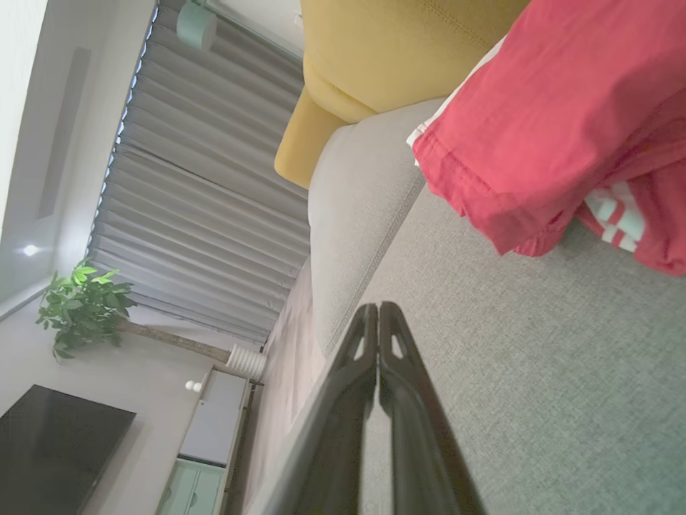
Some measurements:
Q: depth from camera for the spot at <101, 26>
Give it in cm. No need to be exact. Spell it out.
A: three hundred seven centimetres
Q: What's the distance to the spot at <170, 496> from the camera position in cm? No need to be exact. Spell it out.
A: two hundred centimetres
Q: From the camera's point of view, is the spot at <362, 252> or the spot at <56, 498> farther away?
A: the spot at <56, 498>
Q: What's the distance to the spot at <255, 365> from the camera position in cm? No need to be exact. Spell it out.
A: three hundred fifty-two centimetres
Q: Which is nearer in depth, the spot at <621, 98> or the spot at <481, 305>?
A: the spot at <621, 98>
